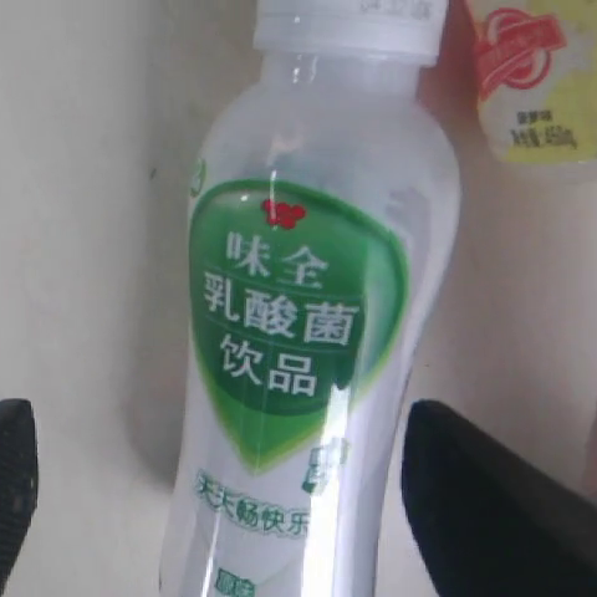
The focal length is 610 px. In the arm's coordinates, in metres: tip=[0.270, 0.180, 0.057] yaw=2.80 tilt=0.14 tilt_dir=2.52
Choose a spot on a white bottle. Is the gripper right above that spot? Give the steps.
White bottle: at (301, 323)
Where the gripper would land: (198, 362)
Gap right in the picture ≈ 0.020 m
Gap up in the picture ≈ 0.017 m
Picture right, in the arm's axes = (cos(yaw), sin(yaw)) = (cos(2.80), sin(2.80)) = (-0.942, 0.335)
Picture up, in the arm's axes = (-sin(yaw), cos(yaw)) = (-0.335, -0.942)
Move = gap right * picture right + gap up * picture up = 0.020 * (-0.942, 0.335) + 0.017 * (-0.335, -0.942) = (-0.025, -0.009) m
Target = tip + move = (0.270, 0.180) + (-0.025, -0.009) = (0.245, 0.171) m
Distance to move = sqrt((-0.025)^2 + (-0.009)^2) = 0.027 m
Lined up (within 0.02 m)? 0.027 >= 0.02, so no
